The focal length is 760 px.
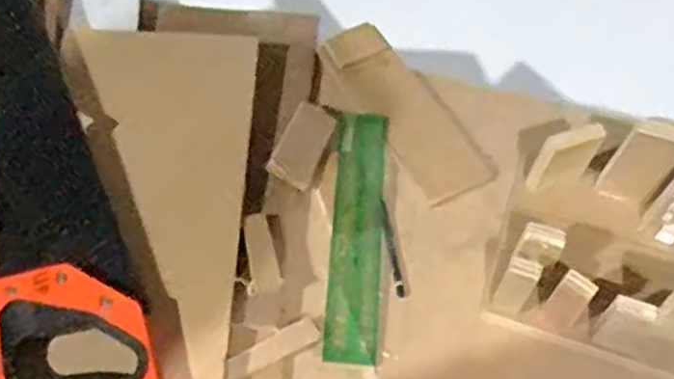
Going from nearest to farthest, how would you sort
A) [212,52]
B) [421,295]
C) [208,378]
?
[208,378] < [421,295] < [212,52]

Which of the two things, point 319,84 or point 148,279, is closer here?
point 148,279

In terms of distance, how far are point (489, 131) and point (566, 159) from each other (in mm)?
87

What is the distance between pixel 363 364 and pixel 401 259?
0.097m

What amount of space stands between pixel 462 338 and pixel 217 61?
331mm

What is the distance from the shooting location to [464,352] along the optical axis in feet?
2.022

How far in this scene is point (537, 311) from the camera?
2.036 feet

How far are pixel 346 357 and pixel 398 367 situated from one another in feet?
0.139

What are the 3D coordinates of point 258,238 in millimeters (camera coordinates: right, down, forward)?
(-65, 41, 634)

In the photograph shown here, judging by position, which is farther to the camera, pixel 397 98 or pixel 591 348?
pixel 397 98

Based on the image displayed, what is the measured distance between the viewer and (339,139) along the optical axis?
0.707m

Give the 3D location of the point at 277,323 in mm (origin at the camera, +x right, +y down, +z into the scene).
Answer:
(-48, 107, 609)

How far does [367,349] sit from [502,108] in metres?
0.276

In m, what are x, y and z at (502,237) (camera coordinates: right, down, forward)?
(0.145, 0.042, 0.668)

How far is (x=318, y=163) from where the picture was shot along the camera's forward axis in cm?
69.0

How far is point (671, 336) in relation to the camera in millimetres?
562

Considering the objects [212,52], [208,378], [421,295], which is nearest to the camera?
[208,378]

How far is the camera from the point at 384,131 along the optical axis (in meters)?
0.720

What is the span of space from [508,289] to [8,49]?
1.548ft

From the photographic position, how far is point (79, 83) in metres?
0.653

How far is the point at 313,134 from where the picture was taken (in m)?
0.700

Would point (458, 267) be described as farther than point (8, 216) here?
Yes

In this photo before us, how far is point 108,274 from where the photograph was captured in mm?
582
